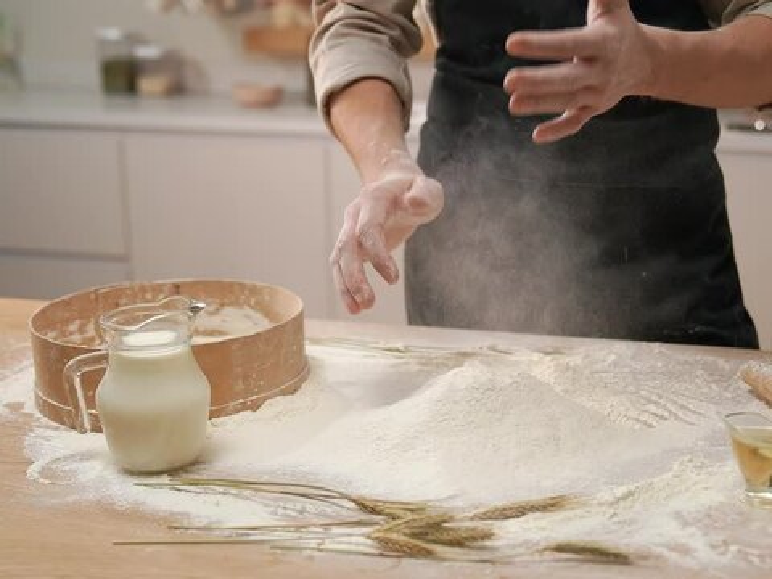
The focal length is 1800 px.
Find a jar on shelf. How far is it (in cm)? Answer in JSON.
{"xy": [116, 61], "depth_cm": 431.9}
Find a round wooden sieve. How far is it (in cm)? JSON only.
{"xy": [216, 351], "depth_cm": 201.3}
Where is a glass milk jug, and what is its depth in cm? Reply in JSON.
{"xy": [147, 386], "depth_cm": 187.5}
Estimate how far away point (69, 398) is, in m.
1.997
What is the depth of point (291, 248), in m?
3.855
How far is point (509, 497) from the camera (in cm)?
184.0
